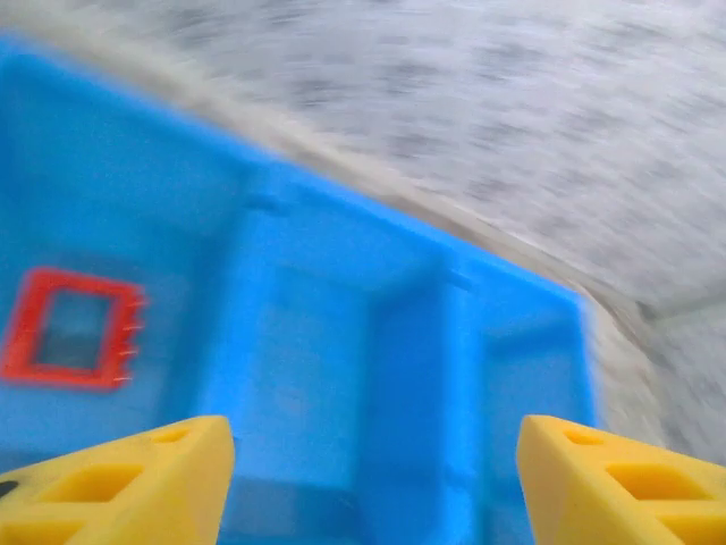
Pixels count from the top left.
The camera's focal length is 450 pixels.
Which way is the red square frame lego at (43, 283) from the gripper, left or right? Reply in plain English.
The side of the gripper that the red square frame lego at (43, 283) is on is the left.

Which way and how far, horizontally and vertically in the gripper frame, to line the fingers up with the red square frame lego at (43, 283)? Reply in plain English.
In gripper coordinates, pointing the fingers straight at the red square frame lego at (43, 283) calls for a shift of 193 millimeters left and 44 millimeters down.

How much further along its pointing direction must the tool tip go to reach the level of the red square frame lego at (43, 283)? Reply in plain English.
The gripper's remaining advance to be level with the red square frame lego at (43, 283) is 158 millimeters.

